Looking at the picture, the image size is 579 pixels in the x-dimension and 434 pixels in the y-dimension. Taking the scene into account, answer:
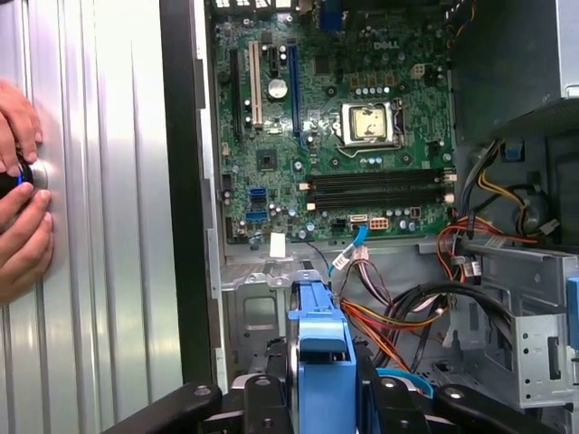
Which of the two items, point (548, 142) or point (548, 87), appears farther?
point (548, 142)

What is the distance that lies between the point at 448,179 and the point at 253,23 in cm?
26.4

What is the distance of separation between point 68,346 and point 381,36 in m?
0.490

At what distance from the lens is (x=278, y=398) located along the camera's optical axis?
10.1cm

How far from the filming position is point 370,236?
0.385 metres

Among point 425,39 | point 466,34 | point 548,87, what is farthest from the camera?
point 425,39

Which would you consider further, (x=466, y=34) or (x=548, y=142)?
(x=548, y=142)

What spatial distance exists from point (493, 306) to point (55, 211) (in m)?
0.453

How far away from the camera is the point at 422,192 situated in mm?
377

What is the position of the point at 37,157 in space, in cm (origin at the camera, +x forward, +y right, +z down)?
(39.9, -28.4, -7.2)

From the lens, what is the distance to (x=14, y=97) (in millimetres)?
380

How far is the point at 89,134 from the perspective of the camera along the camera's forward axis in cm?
40.0

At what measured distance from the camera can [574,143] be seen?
0.359 meters

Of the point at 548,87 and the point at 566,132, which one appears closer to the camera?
the point at 548,87

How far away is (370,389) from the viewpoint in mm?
109

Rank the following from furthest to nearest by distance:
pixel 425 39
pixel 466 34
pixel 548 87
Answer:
pixel 425 39 → pixel 466 34 → pixel 548 87

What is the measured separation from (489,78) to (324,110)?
15.7cm

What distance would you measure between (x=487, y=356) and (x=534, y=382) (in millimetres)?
108

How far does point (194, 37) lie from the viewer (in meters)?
0.226

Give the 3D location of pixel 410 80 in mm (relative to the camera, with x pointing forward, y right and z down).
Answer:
(381, 129, -151)

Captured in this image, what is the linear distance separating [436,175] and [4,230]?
1.474 feet

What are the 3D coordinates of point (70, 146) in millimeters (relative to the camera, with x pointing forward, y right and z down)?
(400, -248, -84)

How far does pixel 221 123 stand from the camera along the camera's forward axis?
38.3 centimetres
